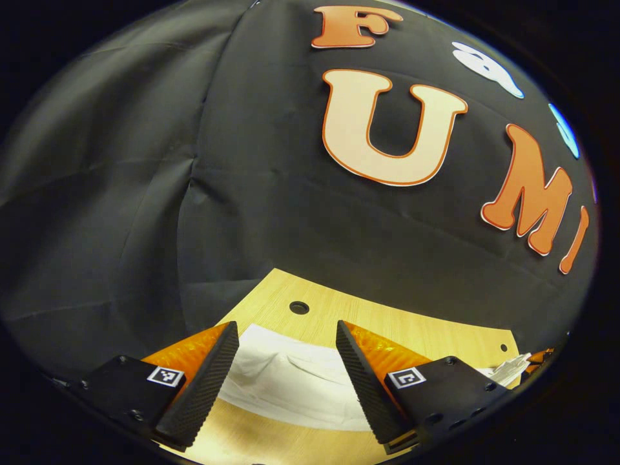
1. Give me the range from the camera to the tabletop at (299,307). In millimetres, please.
about 532 millimetres
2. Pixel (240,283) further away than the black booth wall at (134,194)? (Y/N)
Y
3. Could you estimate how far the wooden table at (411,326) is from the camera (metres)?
about 0.545 metres
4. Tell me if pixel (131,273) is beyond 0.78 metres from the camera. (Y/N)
N
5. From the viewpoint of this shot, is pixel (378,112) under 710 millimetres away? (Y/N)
Y
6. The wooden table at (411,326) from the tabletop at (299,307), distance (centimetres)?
about 37.8 centimetres
